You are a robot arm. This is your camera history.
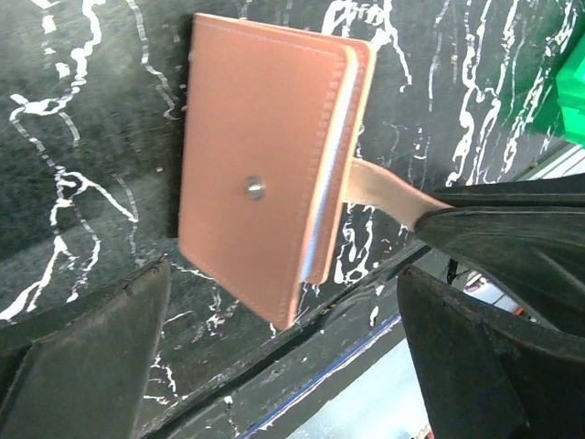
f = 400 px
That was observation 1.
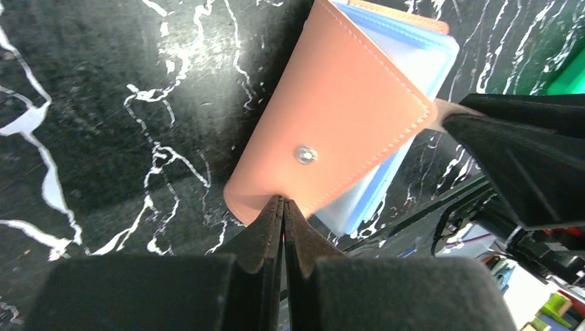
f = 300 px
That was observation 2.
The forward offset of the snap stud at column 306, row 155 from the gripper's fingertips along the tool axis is 0.4 in.
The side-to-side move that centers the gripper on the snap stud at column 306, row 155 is 0.4 in to the right.
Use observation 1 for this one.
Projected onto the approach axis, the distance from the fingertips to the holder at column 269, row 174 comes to 1.0 in.
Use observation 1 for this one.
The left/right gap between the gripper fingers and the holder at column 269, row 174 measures 0.2 in to the left.
